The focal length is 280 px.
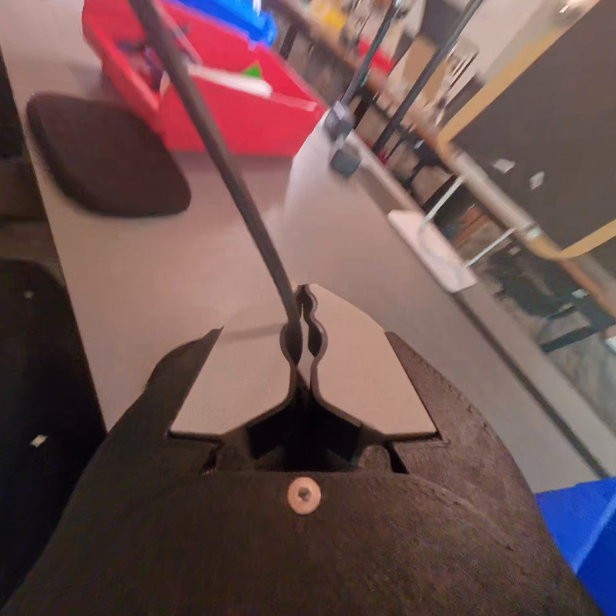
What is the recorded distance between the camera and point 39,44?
0.366 metres

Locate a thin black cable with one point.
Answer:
(202, 116)

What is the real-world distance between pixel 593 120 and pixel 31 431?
767mm

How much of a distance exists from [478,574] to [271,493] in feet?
0.110

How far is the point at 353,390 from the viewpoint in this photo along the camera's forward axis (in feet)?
0.248

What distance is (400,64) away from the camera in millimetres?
2515

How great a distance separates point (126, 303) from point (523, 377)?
2.072 feet

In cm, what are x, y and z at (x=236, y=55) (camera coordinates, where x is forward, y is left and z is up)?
(51.2, 13.3, 47.4)

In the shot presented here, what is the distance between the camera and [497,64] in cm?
377.8

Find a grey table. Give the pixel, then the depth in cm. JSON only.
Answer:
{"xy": [187, 259], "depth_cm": 29.2}

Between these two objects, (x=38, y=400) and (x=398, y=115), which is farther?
(x=398, y=115)

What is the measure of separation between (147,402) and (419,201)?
321.4 centimetres

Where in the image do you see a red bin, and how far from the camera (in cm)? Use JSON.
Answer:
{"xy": [238, 116], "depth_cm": 38.7}

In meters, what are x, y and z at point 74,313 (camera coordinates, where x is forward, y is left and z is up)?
(0.213, 0.181, -0.004)

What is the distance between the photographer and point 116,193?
27.2 centimetres

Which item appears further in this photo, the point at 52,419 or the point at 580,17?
the point at 580,17

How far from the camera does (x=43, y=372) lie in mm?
199

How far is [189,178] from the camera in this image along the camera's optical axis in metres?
0.366

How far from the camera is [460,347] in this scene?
46.7cm

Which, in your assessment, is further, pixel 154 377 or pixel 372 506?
pixel 154 377
